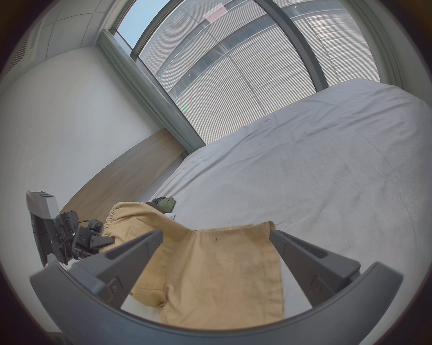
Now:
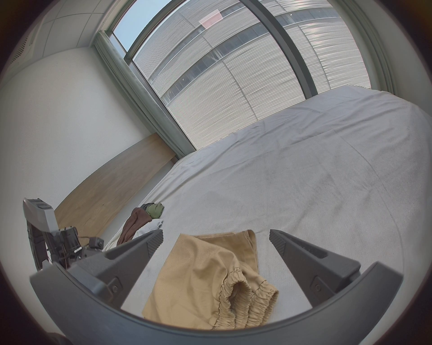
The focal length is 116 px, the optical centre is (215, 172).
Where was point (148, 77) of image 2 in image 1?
[154, 73]
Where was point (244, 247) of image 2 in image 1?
[265, 239]
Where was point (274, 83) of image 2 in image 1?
[284, 76]
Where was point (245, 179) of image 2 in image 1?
[261, 171]
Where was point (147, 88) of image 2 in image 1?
[155, 84]
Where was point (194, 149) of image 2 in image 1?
[204, 144]
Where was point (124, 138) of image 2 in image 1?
[134, 135]
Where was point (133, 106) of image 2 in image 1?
[141, 103]
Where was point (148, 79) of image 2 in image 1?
[155, 75]
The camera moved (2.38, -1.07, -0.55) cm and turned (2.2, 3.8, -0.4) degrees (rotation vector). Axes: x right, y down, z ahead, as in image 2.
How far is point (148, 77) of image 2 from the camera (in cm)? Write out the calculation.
Same point in image 1: (154, 73)
Lens distortion: too large to triangulate
Depth ~ 108.7 cm
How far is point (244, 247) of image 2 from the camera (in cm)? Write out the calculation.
Same point in image 1: (265, 239)
Lens distortion: too large to triangulate
Depth ~ 18.9 cm
